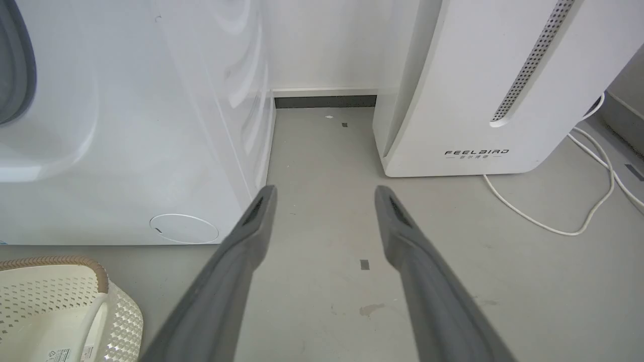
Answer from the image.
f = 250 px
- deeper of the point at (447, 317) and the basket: basket
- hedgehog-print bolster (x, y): Not in frame
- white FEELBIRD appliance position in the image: (478, 90)
